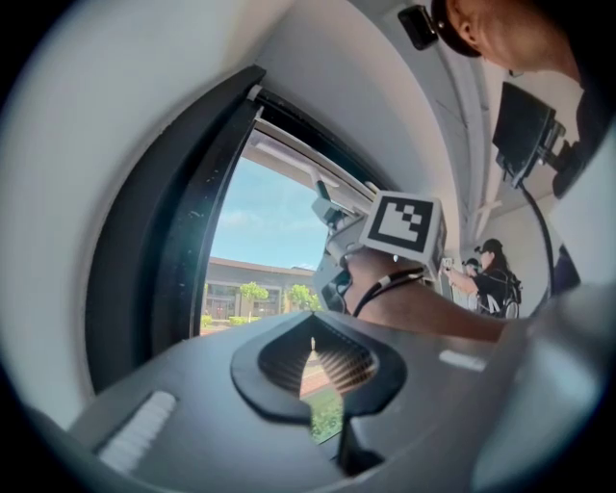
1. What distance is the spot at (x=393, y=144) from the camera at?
Measured from the camera, the spot at (x=393, y=144) is 40.2 centimeters away.
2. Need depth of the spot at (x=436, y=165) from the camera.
By my estimate, the spot at (x=436, y=165) is 43.8 centimeters from the camera.
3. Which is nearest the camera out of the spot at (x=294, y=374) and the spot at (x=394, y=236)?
Looking at the spot at (x=294, y=374) and the spot at (x=394, y=236), the camera sits closer to the spot at (x=294, y=374).
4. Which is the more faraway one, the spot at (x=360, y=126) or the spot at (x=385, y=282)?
Checking the spot at (x=360, y=126) against the spot at (x=385, y=282), the farther from the camera turns out to be the spot at (x=360, y=126).
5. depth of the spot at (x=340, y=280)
Relative to the camera, the spot at (x=340, y=280) sits at a depth of 16.5 centimeters.
